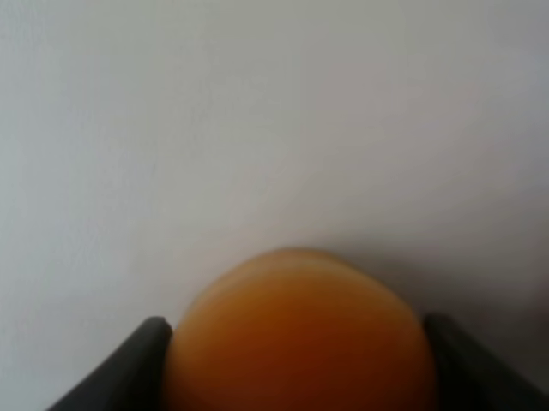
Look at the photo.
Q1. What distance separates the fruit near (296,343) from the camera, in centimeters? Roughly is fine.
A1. 9 cm.

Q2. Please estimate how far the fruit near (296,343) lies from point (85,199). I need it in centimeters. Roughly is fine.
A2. 6 cm.

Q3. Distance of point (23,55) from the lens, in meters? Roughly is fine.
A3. 0.12 m.

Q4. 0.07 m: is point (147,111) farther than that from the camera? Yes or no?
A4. Yes.

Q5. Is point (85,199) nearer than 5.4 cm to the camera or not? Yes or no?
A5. No.

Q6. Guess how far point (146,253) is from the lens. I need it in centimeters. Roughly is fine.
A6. 13 cm.

